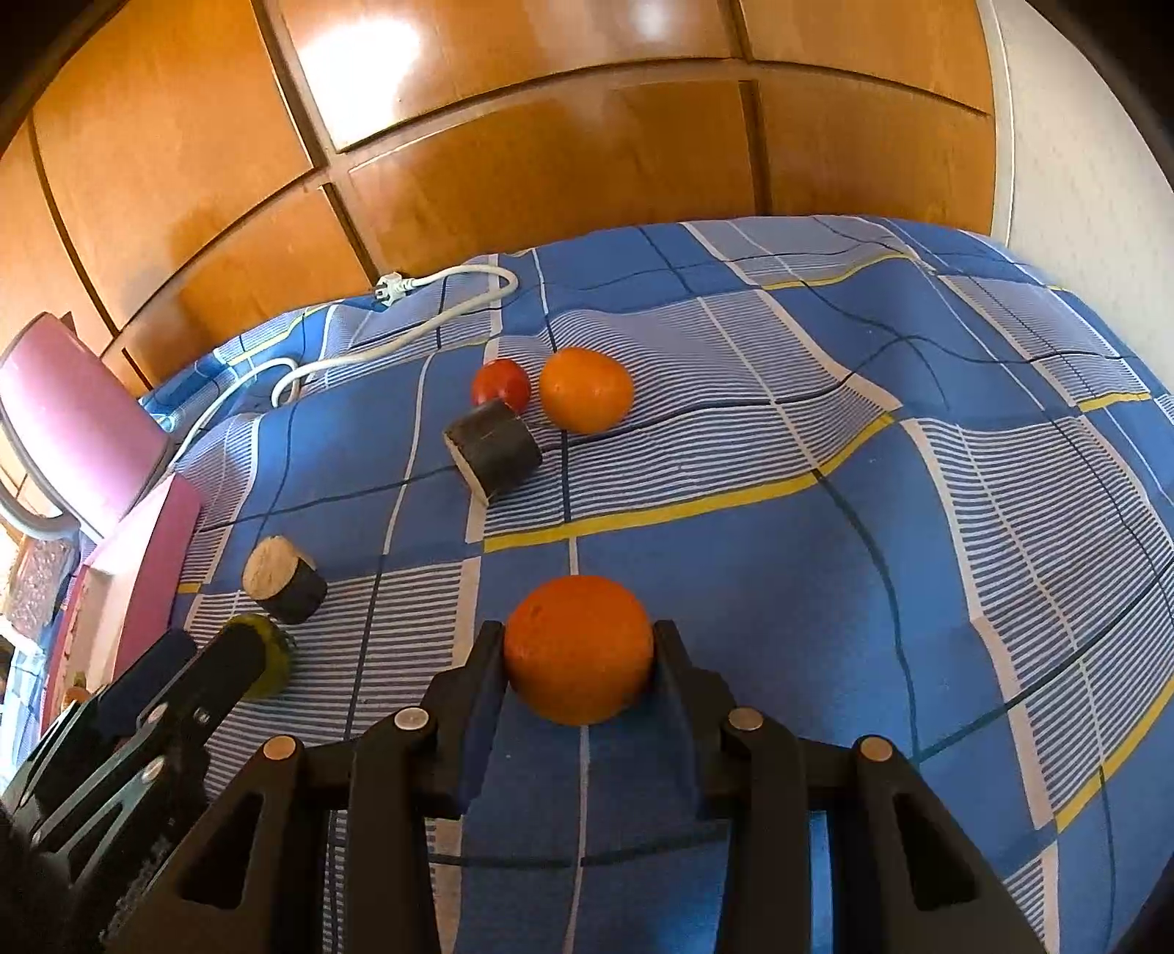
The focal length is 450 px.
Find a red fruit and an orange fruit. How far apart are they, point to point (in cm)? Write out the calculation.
Red fruit: at (503, 379), depth ≈ 19.8 cm
Orange fruit: at (580, 634), depth ≈ 9.7 cm
Difference across the image ≈ 9.4 cm
Depth difference = 19.8 - 9.7 = 10.1 cm
Straight-line distance = sqrt(difference across the image^2 + depth difference^2) = sqrt(9.4^2 + 10.1^2) = 13.8 cm
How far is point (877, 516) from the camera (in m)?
0.12
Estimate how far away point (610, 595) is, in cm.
10.4
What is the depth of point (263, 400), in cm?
30.9
